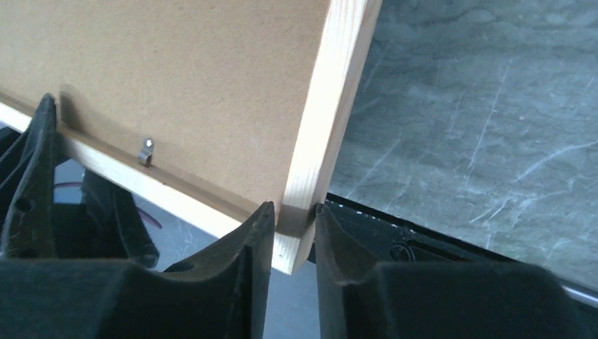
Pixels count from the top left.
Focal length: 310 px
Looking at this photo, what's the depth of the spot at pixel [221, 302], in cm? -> 5.9
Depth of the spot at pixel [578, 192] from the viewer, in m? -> 0.224
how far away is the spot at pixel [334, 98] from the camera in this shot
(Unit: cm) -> 12.4
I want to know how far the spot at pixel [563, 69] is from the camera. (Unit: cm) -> 18.9
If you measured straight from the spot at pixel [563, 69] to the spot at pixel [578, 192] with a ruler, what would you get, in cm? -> 9.6
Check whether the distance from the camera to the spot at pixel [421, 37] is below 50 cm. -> Yes.
